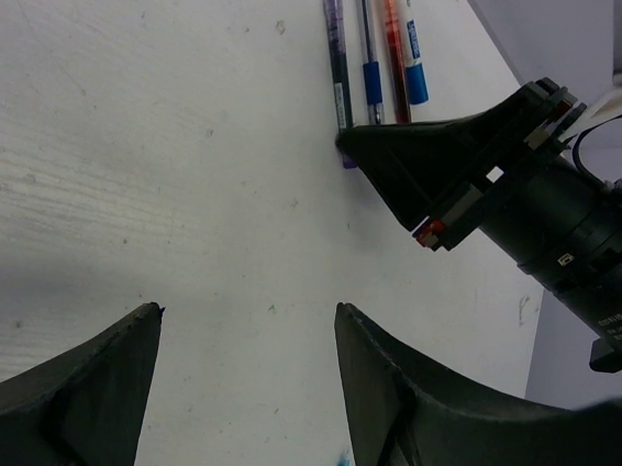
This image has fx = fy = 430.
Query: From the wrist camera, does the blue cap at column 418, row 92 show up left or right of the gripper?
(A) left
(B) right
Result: B
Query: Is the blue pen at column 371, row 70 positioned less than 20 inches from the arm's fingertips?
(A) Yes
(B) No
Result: A
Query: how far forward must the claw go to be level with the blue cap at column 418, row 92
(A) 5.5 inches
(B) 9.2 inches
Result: B
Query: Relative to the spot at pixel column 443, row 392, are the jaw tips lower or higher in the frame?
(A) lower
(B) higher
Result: B
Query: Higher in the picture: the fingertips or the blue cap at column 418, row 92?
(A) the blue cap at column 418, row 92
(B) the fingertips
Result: A
